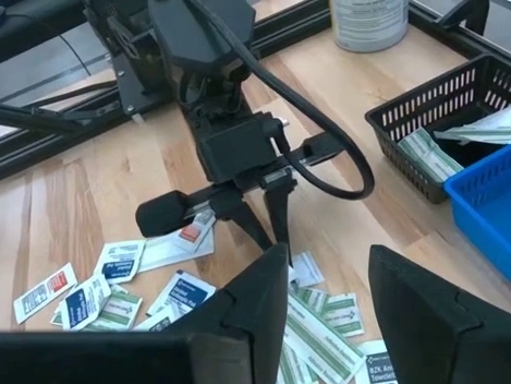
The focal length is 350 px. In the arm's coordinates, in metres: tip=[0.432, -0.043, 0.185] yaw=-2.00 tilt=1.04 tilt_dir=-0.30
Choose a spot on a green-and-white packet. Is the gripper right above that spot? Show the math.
Green-and-white packet: pixel (335, 359)
Where the gripper would land: (366, 381)
Error right in the picture: about -0.022 m
Error up in the picture: about 0.016 m
Picture right, in the arm's axes = (cos(yaw), sin(yaw)) = (cos(-2.00), sin(-2.00)) = (-0.416, -0.909)
Picture up, in the arm's axes = (-sin(yaw), cos(yaw)) = (0.909, -0.416)
Move = error right * picture right + error up * picture up = -0.022 * (-0.416, -0.909) + 0.016 * (0.909, -0.416) = (0.024, 0.013) m
Goal = tip + move = (0.432, -0.043) + (0.024, 0.013) = (0.456, -0.030) m
Distance to move = sqrt(0.024^2 + 0.013^2) = 0.027 m
Lined up (within 0.02 m)? 0.027 >= 0.02, so no
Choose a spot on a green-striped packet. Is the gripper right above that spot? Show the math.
Green-striped packet: pixel (340, 311)
Where the gripper would land: (366, 381)
Error right in the picture: about -0.016 m
Error up in the picture: about 0.053 m
Picture right, in the arm's axes = (cos(yaw), sin(yaw)) = (cos(-2.00), sin(-2.00)) = (-0.416, -0.909)
Picture up, in the arm's axes = (-sin(yaw), cos(yaw)) = (0.909, -0.416)
Move = error right * picture right + error up * picture up = -0.016 * (-0.416, -0.909) + 0.053 * (0.909, -0.416) = (0.055, -0.008) m
Goal = tip + move = (0.432, -0.043) + (0.055, -0.008) = (0.487, -0.051) m
Distance to move = sqrt(0.055^2 + (-0.008)^2) = 0.056 m
Lined up (within 0.02 m)? 0.056 >= 0.02, so no
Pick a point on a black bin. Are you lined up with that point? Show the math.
Black bin: pixel (485, 86)
Where the gripper would land: (366, 381)
Error right in the picture: about 0.161 m
Error up in the picture: about 0.274 m
Picture right, in the arm's axes = (cos(yaw), sin(yaw)) = (cos(-2.00), sin(-2.00)) = (-0.416, -0.909)
Picture up, in the arm's axes = (-sin(yaw), cos(yaw)) = (0.909, -0.416)
Move = error right * picture right + error up * picture up = 0.161 * (-0.416, -0.909) + 0.274 * (0.909, -0.416) = (0.182, -0.260) m
Goal = tip + move = (0.432, -0.043) + (0.182, -0.260) = (0.614, -0.303) m
Distance to move = sqrt(0.182^2 + (-0.260)^2) = 0.317 m
Lined up (within 0.02 m)? 0.317 >= 0.02, so no
